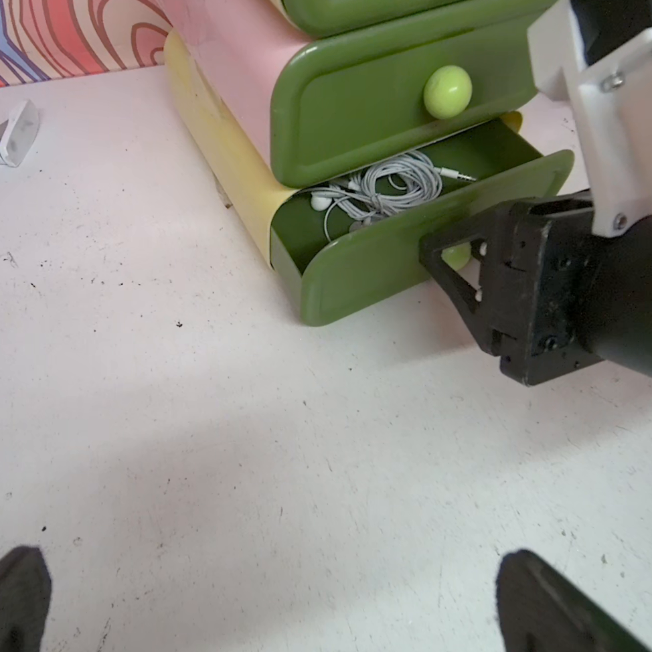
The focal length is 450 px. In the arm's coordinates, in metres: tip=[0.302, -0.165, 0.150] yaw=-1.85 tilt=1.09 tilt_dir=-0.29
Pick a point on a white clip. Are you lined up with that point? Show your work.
White clip: pixel (1, 142)
Where the gripper would land if lowered straight down: (274, 623)
Offset right in the picture ≈ -0.216 m
Offset up in the picture ≈ 0.296 m
Picture right, in the arm's axes = (cos(yaw), sin(yaw)) = (cos(-1.85), sin(-1.85)) = (-0.276, -0.961)
Picture up, in the arm's axes = (-sin(yaw), cos(yaw)) = (0.961, -0.276)
Move = offset right × picture right + offset up × picture up = -0.216 × (-0.276, -0.961) + 0.296 × (0.961, -0.276) = (0.344, 0.126) m
Target = tip + move = (0.302, -0.165) + (0.344, 0.126) = (0.646, -0.039) m
Distance to move = √(0.344² + 0.126²) = 0.366 m
Lined up (within 0.02 m)? 0.366 ≥ 0.02, so no
